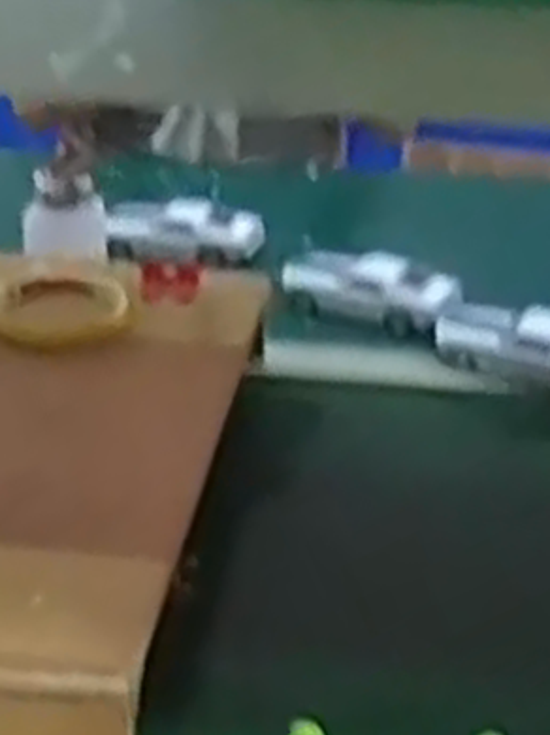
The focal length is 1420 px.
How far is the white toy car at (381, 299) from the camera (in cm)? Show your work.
Opposite edges: (281, 267), (451, 307)
Physical size ~ 12.8 cm
Size in pixels = sqrt((451 - 281)**2 + (307 - 267)**2) = 175 px
Distance from the camera = focal length * physical size / size in pixels = 1420 * 12.8 / 175 = 103.9 cm
